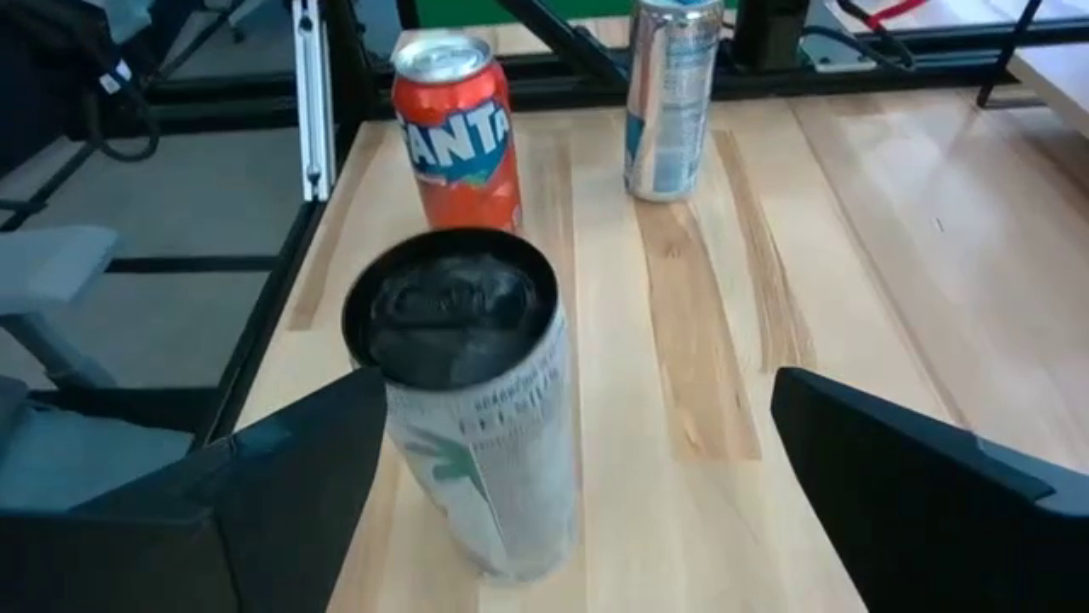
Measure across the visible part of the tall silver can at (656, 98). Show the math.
True size ≈ 4.9 cm
Edges: (628, 97), (708, 101)
Apparent size = sqrt((708 - 628)^2 + (101 - 97)^2) = 80 px
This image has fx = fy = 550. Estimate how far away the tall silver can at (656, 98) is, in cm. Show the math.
Depth = focal length * true size / apparent size = 550 * 4.9 / 80 = 33.7 cm
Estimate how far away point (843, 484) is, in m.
0.087
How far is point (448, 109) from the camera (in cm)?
29.3
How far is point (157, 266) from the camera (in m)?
1.643
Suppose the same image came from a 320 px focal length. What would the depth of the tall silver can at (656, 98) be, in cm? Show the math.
Depth = focal length * true size / apparent size = 320 * 4.9 / 80 = 19.6 cm
